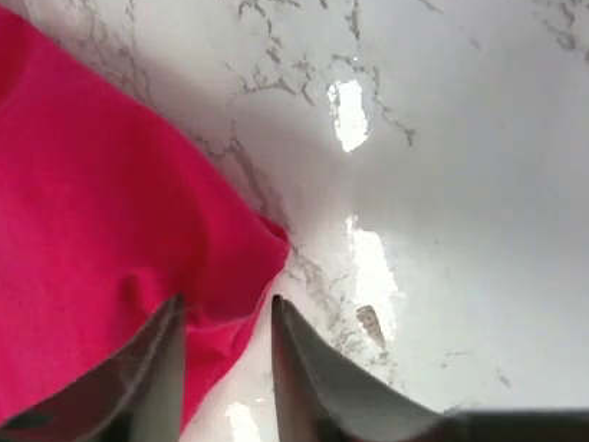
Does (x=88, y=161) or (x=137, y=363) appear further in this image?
(x=88, y=161)

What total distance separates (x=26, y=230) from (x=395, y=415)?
0.136m

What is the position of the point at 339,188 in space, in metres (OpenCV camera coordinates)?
(0.013, -0.010, 0.170)

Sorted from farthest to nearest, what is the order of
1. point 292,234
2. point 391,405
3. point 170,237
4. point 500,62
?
point 292,234 → point 170,237 → point 500,62 → point 391,405

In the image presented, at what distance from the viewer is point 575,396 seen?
16.5 centimetres

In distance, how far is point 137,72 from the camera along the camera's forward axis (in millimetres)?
184

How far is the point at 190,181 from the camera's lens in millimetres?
164

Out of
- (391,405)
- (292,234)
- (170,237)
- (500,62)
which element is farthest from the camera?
(292,234)

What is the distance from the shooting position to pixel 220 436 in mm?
236

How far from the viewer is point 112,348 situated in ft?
0.543

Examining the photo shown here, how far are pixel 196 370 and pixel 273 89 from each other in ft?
0.315

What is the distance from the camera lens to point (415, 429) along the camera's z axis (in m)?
0.069

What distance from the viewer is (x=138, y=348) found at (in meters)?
0.105

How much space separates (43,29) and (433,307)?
163mm

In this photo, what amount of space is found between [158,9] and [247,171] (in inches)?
2.26

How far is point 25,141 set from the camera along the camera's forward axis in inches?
6.54

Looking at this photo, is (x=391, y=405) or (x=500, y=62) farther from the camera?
(x=500, y=62)

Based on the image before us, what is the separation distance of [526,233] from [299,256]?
2.65 inches

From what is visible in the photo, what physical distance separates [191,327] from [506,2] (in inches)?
4.58

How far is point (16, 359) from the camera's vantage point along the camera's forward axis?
0.620 ft

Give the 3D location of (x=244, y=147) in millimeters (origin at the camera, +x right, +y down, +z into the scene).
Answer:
(-16, -23, 178)

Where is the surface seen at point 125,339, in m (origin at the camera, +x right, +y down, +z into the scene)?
(-0.051, 0.036, 0.164)
